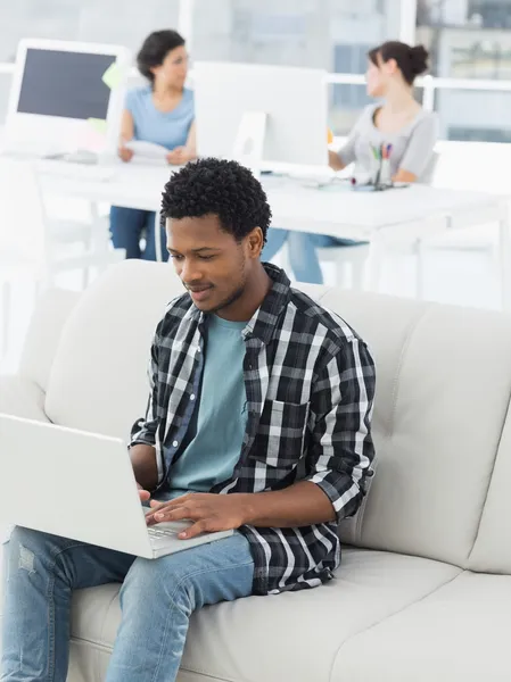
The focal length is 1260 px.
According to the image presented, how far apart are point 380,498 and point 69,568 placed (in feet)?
1.76

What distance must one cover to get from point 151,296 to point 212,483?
0.50 metres

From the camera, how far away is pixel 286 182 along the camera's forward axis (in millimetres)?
4426

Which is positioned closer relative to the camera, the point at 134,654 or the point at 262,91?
the point at 134,654

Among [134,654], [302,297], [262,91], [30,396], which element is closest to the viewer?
[134,654]

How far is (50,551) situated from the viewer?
197cm

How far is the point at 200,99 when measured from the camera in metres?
4.64

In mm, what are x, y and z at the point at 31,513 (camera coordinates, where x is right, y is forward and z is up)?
(-342, 1914, -263)

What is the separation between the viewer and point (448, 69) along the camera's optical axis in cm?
753

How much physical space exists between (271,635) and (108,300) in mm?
873

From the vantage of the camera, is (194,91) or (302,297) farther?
(194,91)

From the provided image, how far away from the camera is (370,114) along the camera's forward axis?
16.2 feet

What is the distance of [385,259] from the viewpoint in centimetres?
532

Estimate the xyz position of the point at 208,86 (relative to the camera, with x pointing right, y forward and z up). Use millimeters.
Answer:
(-171, 4602, 932)

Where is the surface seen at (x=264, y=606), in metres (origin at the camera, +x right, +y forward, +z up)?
(0.01, 1.90, -0.40)

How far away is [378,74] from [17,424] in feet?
11.1

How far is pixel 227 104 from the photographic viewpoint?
4539 mm

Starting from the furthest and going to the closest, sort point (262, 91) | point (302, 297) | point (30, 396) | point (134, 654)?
point (262, 91) → point (30, 396) → point (302, 297) → point (134, 654)

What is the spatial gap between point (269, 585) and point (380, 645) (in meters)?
0.23

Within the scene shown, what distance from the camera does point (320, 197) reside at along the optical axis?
13.6 ft

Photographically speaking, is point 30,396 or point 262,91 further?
point 262,91

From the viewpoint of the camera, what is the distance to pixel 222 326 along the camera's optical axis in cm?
212

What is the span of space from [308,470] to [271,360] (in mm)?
194
